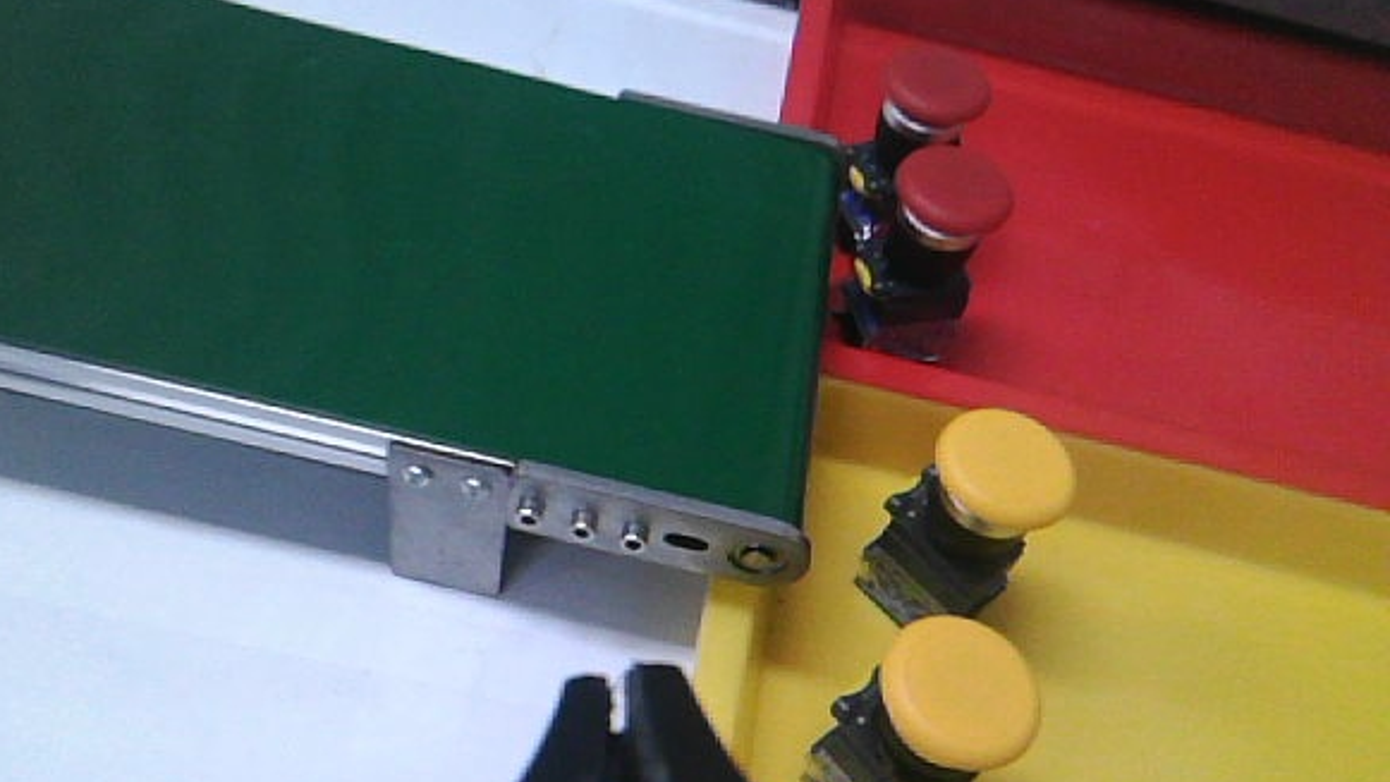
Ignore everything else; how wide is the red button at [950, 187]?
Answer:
~0.036 meters
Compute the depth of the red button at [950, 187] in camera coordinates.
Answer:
~0.377 meters
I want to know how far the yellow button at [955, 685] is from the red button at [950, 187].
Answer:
~0.173 meters
